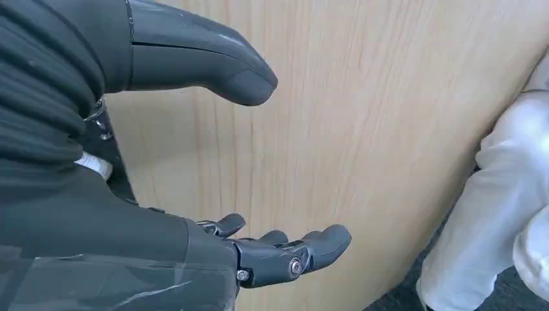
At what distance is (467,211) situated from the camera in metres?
0.394

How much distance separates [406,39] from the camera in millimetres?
218

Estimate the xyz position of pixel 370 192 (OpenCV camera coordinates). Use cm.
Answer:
(11.4, 4.2, 33.2)

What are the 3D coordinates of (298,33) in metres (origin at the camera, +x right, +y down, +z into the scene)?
(0.014, -0.076, 0.171)

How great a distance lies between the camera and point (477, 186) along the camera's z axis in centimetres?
38.1

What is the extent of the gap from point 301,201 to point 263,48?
0.155m

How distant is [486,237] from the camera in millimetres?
379

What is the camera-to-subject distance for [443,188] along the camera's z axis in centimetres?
44.7

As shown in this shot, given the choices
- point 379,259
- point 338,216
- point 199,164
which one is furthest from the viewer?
point 379,259

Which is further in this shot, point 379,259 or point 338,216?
point 379,259

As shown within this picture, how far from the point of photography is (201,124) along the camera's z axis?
17.3 centimetres

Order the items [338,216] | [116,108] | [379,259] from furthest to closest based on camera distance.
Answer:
1. [379,259]
2. [338,216]
3. [116,108]

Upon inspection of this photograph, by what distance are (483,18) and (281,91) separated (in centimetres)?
20.6

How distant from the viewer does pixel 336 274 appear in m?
0.440

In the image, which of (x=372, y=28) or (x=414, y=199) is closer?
(x=372, y=28)

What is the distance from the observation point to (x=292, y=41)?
17.2cm

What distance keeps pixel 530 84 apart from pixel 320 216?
1.074ft

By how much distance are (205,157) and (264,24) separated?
0.090 m

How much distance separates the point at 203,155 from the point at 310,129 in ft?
0.284

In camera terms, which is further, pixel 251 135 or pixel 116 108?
pixel 251 135

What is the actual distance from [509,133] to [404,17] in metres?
0.258

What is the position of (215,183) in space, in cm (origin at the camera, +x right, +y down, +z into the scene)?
(-4.4, 1.9, 20.5)

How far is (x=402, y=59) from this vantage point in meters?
0.228
